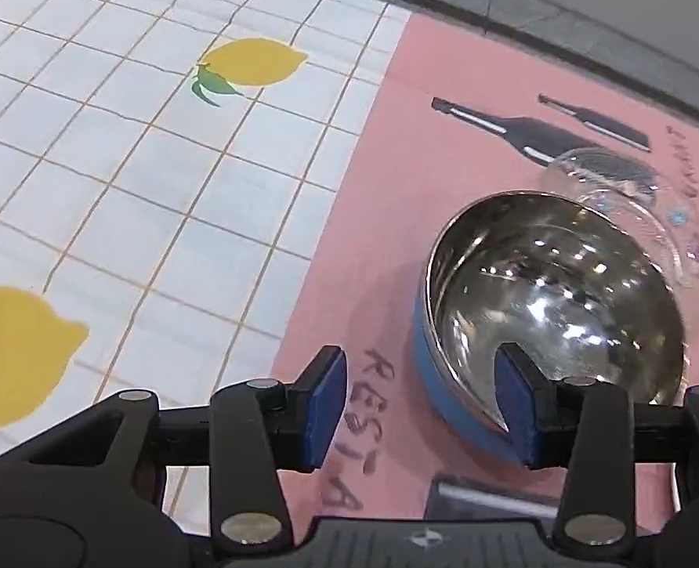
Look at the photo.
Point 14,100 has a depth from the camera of 306 millimeters.
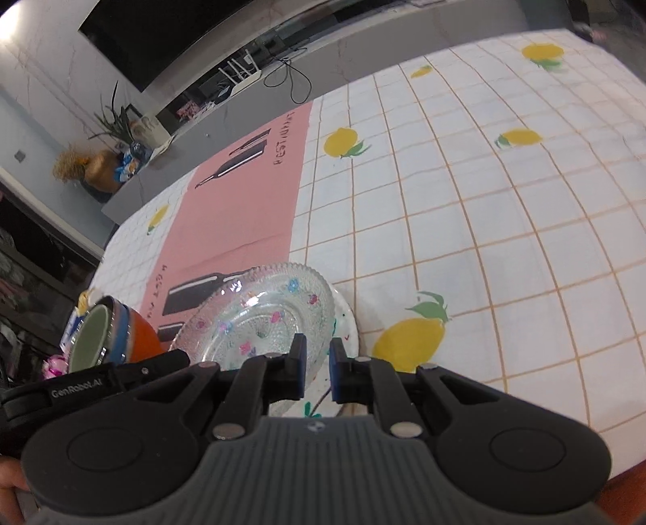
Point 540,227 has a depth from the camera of 159 millimeters.
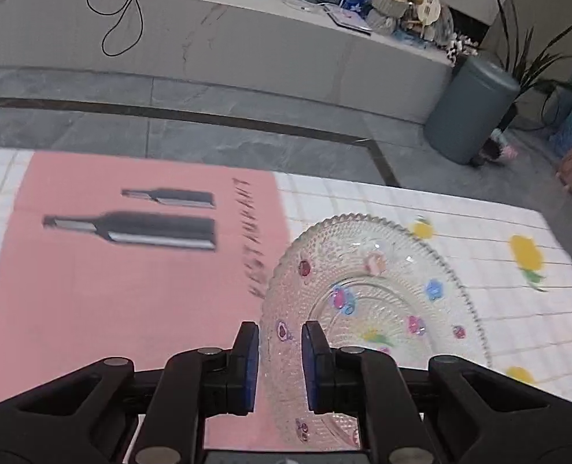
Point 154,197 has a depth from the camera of 426 millimeters.
